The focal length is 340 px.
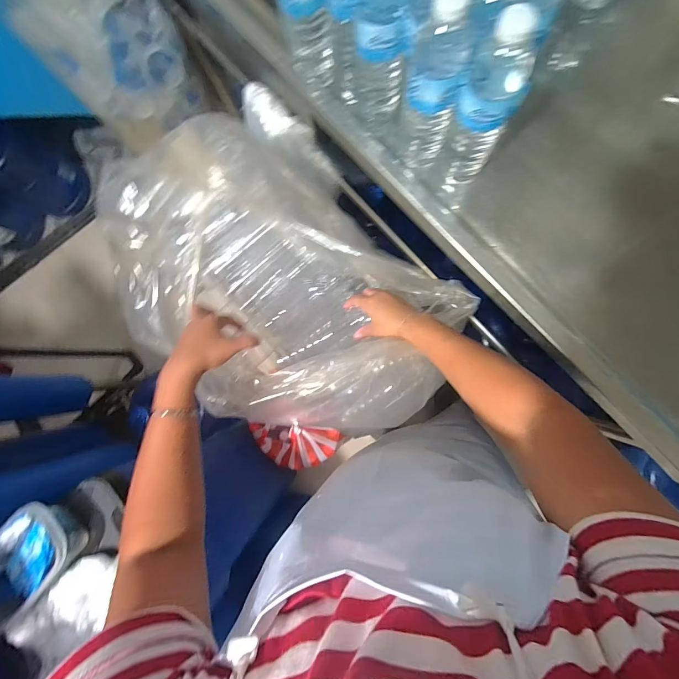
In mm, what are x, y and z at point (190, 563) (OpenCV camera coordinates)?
(-166, 250, 390)

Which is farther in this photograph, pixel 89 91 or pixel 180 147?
pixel 89 91

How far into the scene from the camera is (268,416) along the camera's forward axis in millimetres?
523

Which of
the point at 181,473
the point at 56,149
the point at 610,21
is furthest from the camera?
the point at 56,149

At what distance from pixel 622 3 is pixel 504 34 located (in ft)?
1.350

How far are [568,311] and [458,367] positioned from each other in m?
0.198

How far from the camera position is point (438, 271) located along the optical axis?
780 mm

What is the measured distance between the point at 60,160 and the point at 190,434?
1.719m

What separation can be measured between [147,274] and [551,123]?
2.113ft

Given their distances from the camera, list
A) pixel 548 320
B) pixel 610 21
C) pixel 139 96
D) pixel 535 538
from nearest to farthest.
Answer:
pixel 535 538, pixel 548 320, pixel 610 21, pixel 139 96

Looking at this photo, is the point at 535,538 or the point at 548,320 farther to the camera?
the point at 548,320

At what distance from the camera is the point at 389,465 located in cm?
40.6

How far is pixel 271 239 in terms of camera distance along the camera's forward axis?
0.608 m

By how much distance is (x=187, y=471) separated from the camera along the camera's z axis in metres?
0.424

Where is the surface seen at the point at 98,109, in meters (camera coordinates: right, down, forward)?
(-0.800, -0.766, 1.138)

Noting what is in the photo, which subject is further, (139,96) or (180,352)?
(139,96)

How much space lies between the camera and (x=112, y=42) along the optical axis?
900 millimetres

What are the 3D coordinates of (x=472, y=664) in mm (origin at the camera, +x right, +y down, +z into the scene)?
(64, 154, 165)

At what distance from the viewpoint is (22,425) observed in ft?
4.142

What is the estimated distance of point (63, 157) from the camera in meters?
1.514

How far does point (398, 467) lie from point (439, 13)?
0.463 meters

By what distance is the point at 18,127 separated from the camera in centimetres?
123.4

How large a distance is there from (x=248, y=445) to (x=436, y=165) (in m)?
1.147
